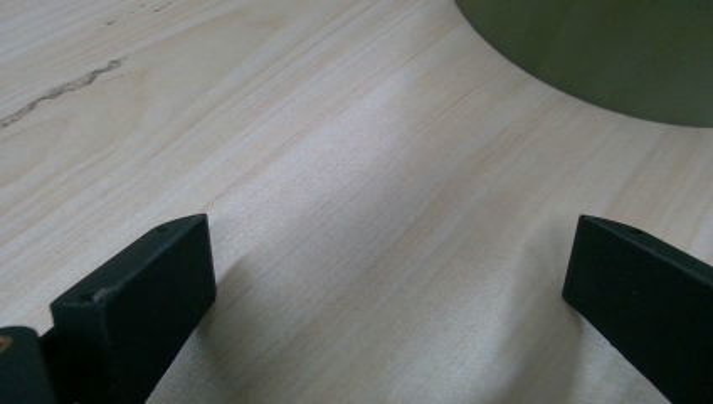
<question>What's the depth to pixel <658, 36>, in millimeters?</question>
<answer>Approximately 102 mm.</answer>
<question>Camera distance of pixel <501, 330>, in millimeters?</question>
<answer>Approximately 95 mm.</answer>
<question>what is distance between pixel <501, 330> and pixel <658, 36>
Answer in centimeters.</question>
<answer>Approximately 9 cm.</answer>
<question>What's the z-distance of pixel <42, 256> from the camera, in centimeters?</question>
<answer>Approximately 10 cm.</answer>
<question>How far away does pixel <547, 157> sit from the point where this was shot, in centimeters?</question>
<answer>Approximately 12 cm.</answer>
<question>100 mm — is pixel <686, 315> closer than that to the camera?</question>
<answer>Yes.</answer>
